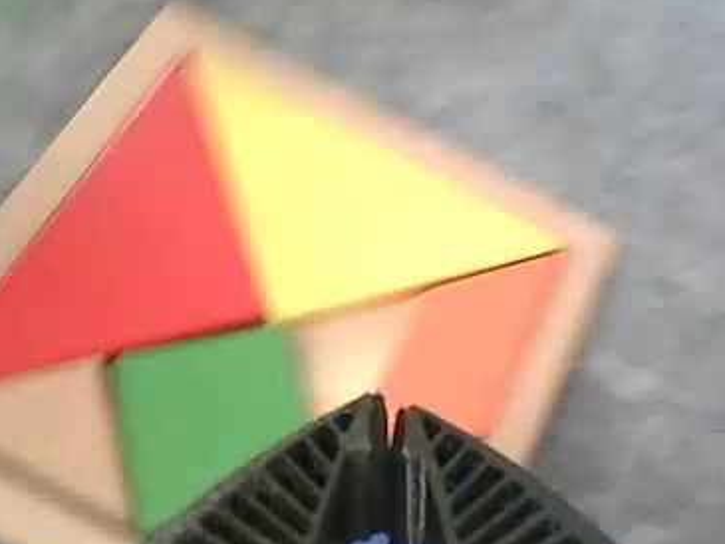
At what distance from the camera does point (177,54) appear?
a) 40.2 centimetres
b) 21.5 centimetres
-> b) 21.5 centimetres
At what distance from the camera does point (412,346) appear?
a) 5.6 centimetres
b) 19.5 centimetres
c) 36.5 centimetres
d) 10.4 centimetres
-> b) 19.5 centimetres
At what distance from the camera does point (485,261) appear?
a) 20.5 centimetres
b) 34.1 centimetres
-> a) 20.5 centimetres
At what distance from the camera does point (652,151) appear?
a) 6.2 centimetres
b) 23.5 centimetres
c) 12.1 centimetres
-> b) 23.5 centimetres
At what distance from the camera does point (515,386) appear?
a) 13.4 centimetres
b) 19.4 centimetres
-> b) 19.4 centimetres
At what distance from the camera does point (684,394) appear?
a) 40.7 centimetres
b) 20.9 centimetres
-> b) 20.9 centimetres
